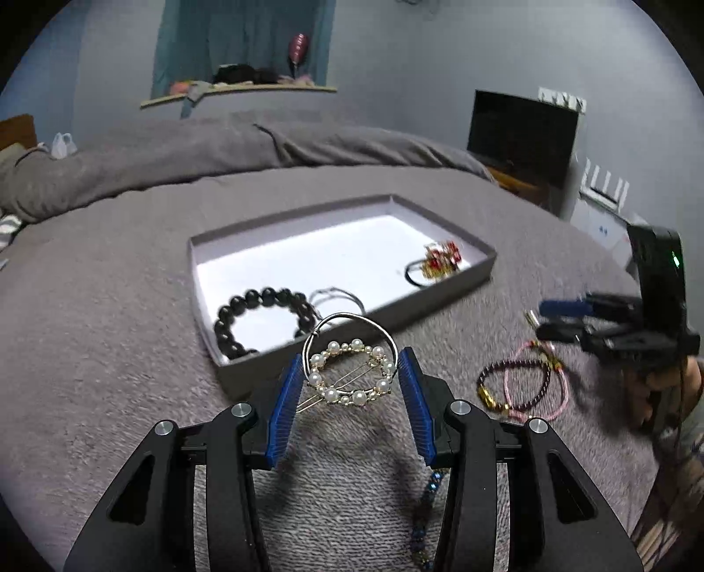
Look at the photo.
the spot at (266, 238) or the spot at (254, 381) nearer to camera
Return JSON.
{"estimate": "spot at (254, 381)"}
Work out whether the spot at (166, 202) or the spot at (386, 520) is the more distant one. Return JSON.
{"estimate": "spot at (166, 202)"}
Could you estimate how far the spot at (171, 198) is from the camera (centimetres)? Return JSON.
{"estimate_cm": 44.9}
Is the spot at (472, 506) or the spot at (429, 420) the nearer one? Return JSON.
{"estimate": "spot at (472, 506)"}
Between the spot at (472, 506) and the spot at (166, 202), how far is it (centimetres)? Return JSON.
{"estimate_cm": 60.0}
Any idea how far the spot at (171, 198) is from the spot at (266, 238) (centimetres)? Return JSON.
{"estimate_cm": 33.4}
